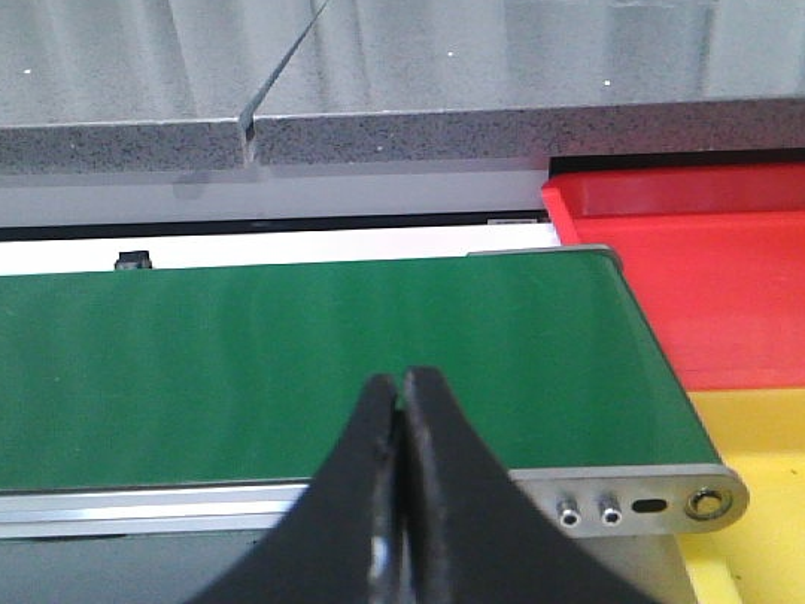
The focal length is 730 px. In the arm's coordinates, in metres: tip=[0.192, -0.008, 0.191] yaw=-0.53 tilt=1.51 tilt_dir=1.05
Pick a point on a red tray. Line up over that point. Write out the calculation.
Red tray: at (749, 260)
Spot straight below the gripper: below the picture
Offset right in the picture ≈ 0.226 m
Offset up in the picture ≈ 0.354 m
Picture right, in the arm's axes = (cos(yaw), sin(yaw)) = (cos(-0.53), sin(-0.53)) = (0.863, -0.506)
Picture up, in the arm's axes = (-sin(yaw), cos(yaw)) = (0.506, 0.863)
Move = offset right × picture right + offset up × picture up = 0.226 × (0.863, -0.506) + 0.354 × (0.506, 0.863) = (0.374, 0.191) m
New position = tip + move = (0.192, -0.008) + (0.374, 0.191) = (0.566, 0.183) m
Distance to move = √(0.374² + 0.191²) = 0.420 m
Lined up before the move (within 0.02 m)? 0.420 ≥ 0.02, so no
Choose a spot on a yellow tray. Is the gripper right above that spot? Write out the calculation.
Yellow tray: at (802, 443)
Spot straight below the gripper: below the picture
Offset right in the picture ≈ 0.176 m
Offset up in the picture ≈ 0.177 m
Picture right, in the arm's axes = (cos(yaw), sin(yaw)) = (cos(-0.53), sin(-0.53)) = (0.863, -0.506)
Picture up, in the arm's axes = (-sin(yaw), cos(yaw)) = (0.506, 0.863)
Move = offset right × picture right + offset up × picture up = 0.176 × (0.863, -0.506) + 0.177 × (0.506, 0.863) = (0.241, 0.064) m
New position = tip + move = (0.192, -0.008) + (0.241, 0.064) = (0.433, 0.056) m
Distance to move = √(0.241² + 0.064²) = 0.249 m
Lined up (within 0.02 m)? 0.249 ≥ 0.02, so no
